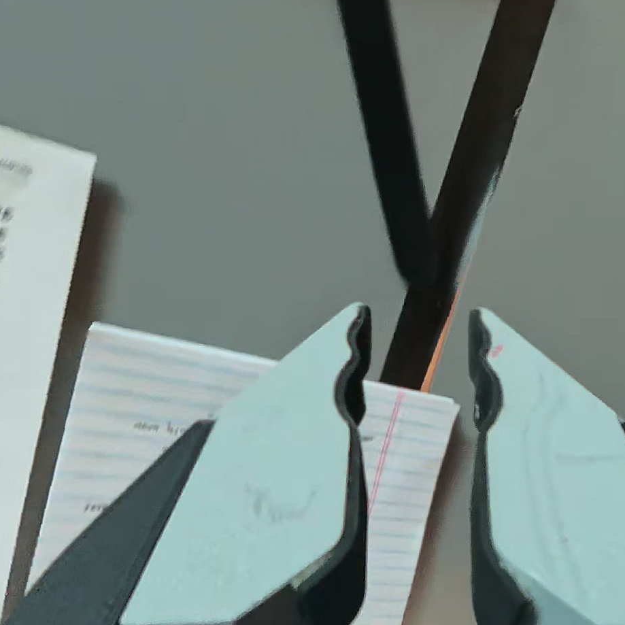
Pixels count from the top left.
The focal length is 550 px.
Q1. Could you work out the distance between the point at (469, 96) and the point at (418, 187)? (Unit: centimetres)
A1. 4.3 centimetres

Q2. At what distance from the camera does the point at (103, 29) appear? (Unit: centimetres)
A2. 17.5 centimetres

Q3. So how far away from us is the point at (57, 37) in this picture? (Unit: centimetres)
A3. 17.2 centimetres

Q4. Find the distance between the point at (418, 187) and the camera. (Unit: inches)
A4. 8.1 inches

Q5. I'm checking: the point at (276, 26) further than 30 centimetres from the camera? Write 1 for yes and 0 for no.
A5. 0

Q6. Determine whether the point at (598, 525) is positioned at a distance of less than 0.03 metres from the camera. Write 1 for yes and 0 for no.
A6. 0

